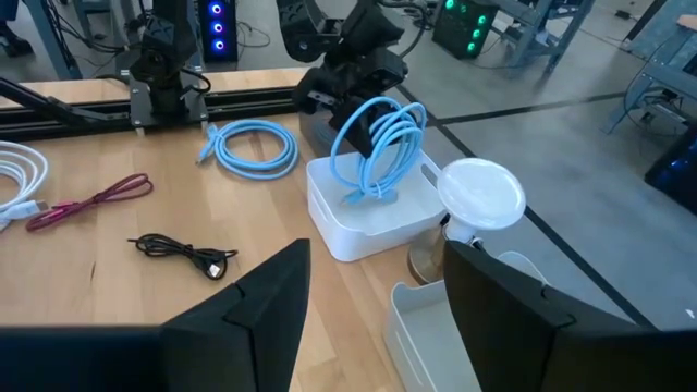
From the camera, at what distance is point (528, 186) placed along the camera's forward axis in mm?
2072

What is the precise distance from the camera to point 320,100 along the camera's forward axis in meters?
0.465

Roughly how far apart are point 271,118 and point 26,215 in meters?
0.408

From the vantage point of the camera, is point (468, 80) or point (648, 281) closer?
point (648, 281)

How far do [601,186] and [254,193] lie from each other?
2372 millimetres

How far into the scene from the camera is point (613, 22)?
15.692ft

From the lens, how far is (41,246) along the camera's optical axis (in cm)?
43.8

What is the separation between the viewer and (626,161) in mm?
2434

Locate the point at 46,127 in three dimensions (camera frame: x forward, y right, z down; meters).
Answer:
(0.565, -0.484, -0.107)

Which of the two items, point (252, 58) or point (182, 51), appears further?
point (252, 58)

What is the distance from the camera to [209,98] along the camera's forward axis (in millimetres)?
689

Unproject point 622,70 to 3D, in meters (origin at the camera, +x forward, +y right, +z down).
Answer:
(3.727, 2.928, -1.319)

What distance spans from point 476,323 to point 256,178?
52.4cm

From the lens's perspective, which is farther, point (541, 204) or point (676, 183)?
point (676, 183)

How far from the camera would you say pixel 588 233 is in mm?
1858

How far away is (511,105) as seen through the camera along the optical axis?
2.788m

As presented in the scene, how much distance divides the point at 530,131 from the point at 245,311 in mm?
2858
